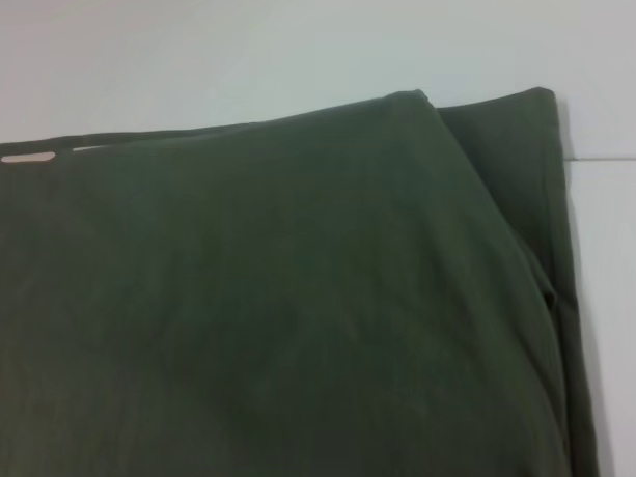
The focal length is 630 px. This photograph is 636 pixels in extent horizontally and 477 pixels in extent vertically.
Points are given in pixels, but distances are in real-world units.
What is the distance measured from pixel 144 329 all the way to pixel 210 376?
0.147 ft

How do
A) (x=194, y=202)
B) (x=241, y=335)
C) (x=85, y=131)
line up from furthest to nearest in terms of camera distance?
(x=85, y=131) → (x=194, y=202) → (x=241, y=335)

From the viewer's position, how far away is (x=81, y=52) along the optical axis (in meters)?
0.48

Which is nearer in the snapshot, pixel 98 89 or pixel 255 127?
pixel 255 127

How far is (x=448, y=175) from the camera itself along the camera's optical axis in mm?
300

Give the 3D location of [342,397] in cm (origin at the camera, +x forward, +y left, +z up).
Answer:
(24.1, -1.0, -6.1)

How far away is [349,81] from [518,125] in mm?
109

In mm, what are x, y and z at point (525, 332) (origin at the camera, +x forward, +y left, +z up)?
(241, -79, -36)

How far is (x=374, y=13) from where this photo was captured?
41.9cm

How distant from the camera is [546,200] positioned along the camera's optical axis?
0.28 m

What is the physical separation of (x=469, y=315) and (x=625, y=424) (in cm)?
6.5

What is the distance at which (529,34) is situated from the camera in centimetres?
36.6

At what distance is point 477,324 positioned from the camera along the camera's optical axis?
246 mm

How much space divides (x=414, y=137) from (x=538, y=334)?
127 mm

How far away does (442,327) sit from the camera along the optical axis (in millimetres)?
250

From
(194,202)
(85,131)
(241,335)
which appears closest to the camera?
(241,335)

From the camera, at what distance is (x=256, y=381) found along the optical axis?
25.4 cm

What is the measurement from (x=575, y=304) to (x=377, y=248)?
85 mm

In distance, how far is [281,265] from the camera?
0.954ft

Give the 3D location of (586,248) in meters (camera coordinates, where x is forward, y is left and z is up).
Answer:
(0.264, -0.112, -0.004)

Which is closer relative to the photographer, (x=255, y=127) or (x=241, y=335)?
(x=241, y=335)

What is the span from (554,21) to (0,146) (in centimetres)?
35.5

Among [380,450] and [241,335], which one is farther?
[241,335]
